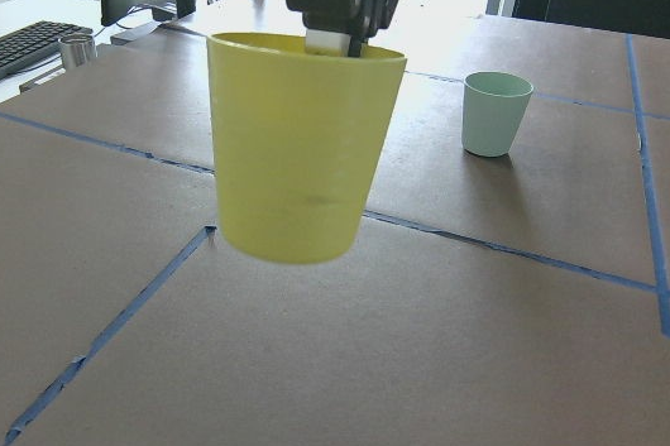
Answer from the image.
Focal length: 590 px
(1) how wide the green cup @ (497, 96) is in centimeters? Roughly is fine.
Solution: 7 cm
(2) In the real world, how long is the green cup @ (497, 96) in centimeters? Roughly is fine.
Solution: 10 cm
